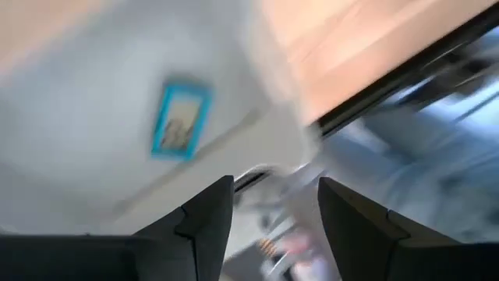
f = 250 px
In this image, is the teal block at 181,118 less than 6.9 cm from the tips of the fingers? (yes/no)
No
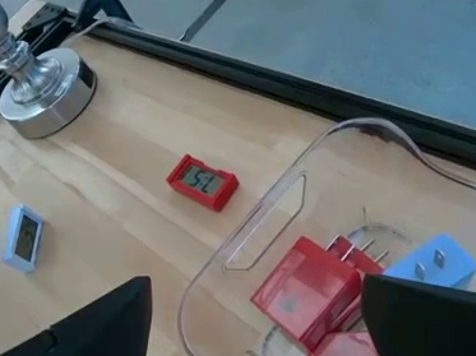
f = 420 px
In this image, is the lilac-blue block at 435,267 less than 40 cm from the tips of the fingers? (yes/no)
Yes
